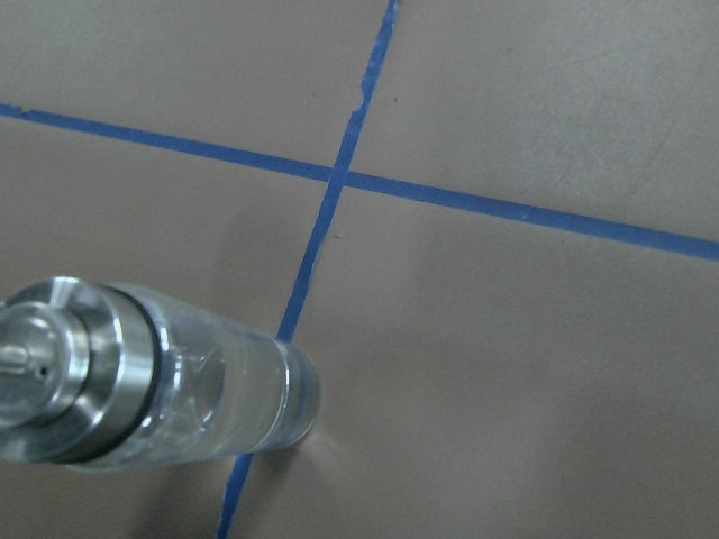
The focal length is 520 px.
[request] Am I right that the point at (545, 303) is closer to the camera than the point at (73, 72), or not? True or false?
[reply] true
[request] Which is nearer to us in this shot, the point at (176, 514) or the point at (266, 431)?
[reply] point at (266, 431)
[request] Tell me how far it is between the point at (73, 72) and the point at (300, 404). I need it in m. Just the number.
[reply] 0.316
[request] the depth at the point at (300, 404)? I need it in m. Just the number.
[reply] 0.268
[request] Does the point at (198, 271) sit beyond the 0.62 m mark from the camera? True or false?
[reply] false
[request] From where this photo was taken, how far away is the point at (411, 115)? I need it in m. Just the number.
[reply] 0.322
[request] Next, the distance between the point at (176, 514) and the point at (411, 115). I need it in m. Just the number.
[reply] 0.273
